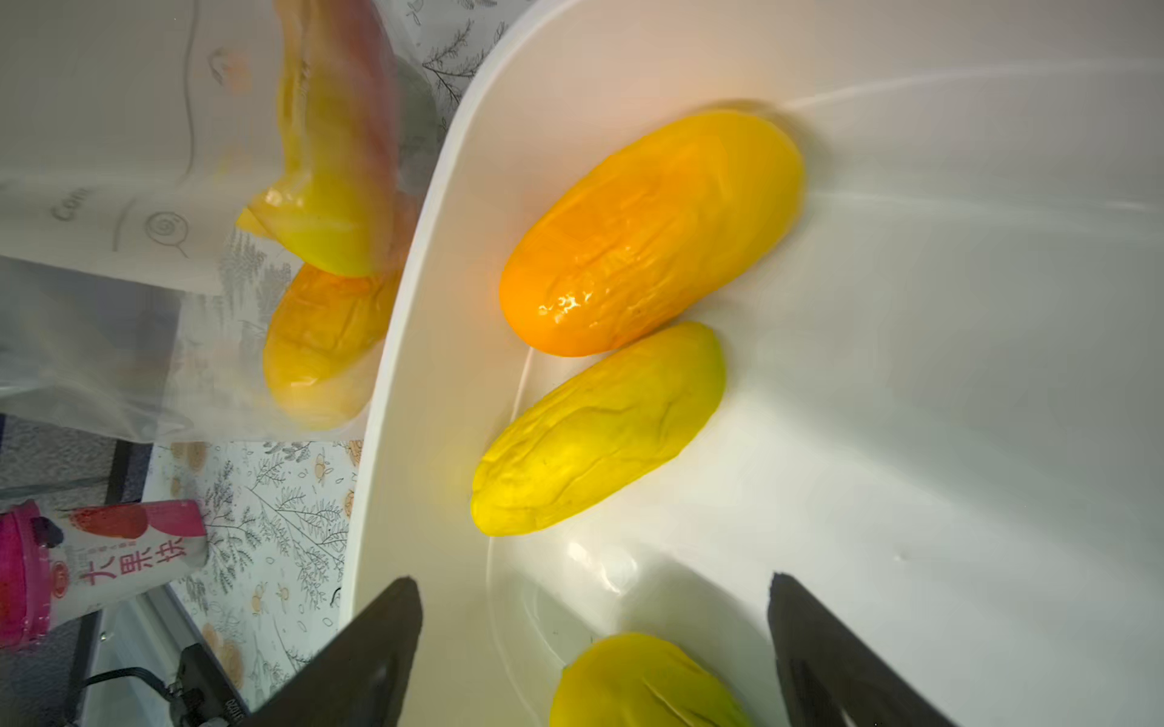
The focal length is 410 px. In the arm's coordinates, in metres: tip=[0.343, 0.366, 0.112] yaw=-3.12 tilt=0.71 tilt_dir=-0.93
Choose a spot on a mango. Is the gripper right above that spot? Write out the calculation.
Mango: pixel (628, 412)
Going straight down, the gripper lands at: (685, 512)
Gap right in the image ≈ -0.010 m
Gap up in the image ≈ 0.040 m
Image right, in the arm's axes = (cos(yaw), sin(yaw)) = (cos(-3.12), sin(-3.12)) = (-1.000, -0.022)
Image up, in the arm's axes = (-sin(yaw), cos(yaw)) = (0.022, -1.000)
Move = gap right × image right + gap up × image up = -0.010 × (-1.000, -0.022) + 0.040 × (0.022, -1.000) = (0.011, -0.040) m
New position = tip + move = (0.343, 0.366) + (0.011, -0.040) = (0.354, 0.326) m
Length of the move = √(0.011² + (-0.040)²) = 0.041 m
Lined up (within 0.02 m)? 0.041 ≥ 0.02, so no
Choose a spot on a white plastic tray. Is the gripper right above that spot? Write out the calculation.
White plastic tray: pixel (927, 455)
Going straight down, the gripper lands at: (685, 512)
Gap right in the image ≈ 0.085 m
Gap up in the image ≈ 0.026 m
Image right, in the arm's axes = (cos(yaw), sin(yaw)) = (cos(-3.12), sin(-3.12)) = (-1.000, -0.022)
Image up, in the arm's axes = (-sin(yaw), cos(yaw)) = (0.022, -1.000)
Move = gap right × image right + gap up × image up = 0.085 × (-1.000, -0.022) + 0.026 × (0.022, -1.000) = (-0.084, -0.028) m
New position = tip + move = (0.343, 0.366) + (-0.084, -0.028) = (0.259, 0.338) m
Length of the move = √((-0.084)² + (-0.028)²) = 0.089 m
Lined up (within 0.02 m)? 0.089 ≥ 0.02, so no
